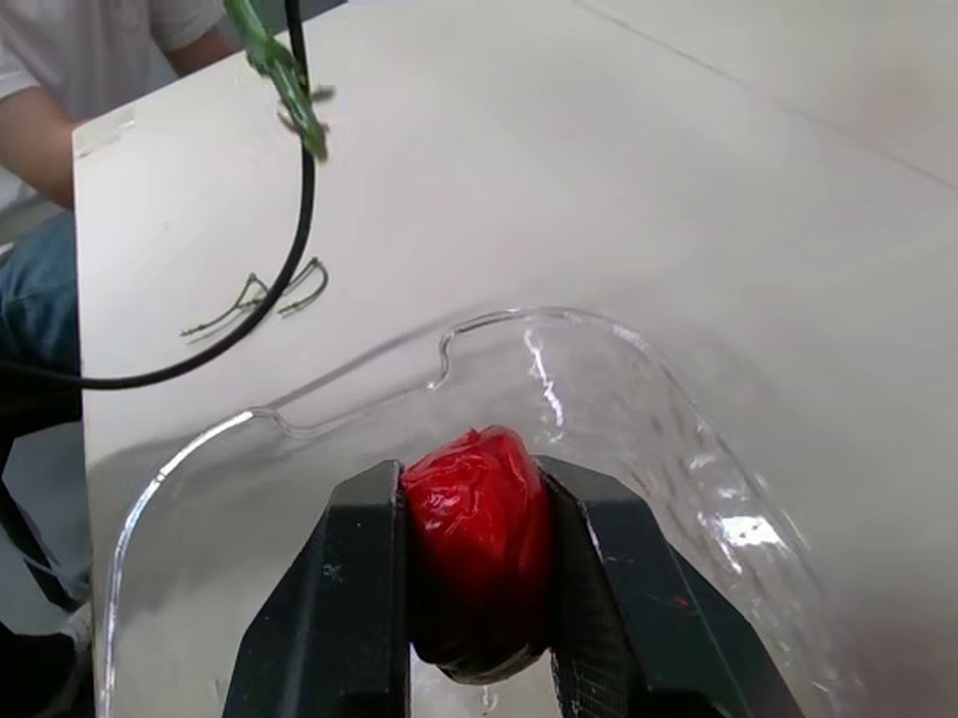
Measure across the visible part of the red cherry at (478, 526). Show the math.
Physical size ≈ 3.1 cm
Endpoints: (474, 431), (486, 684)
Size in pixels = sqrt((486 - 474)^2 + (684 - 431)^2) = 253 px
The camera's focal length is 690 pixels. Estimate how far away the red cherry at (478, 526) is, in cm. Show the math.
Distance = focal length * physical size / size in pixels = 690 * 3.1 / 253 = 8.5 cm
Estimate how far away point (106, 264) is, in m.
0.434
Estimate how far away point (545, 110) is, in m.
0.411
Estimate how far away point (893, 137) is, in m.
0.316
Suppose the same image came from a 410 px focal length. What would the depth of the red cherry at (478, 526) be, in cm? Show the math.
Distance = focal length * physical size / size in pixels = 410 * 3.1 / 253 = 5.0 cm
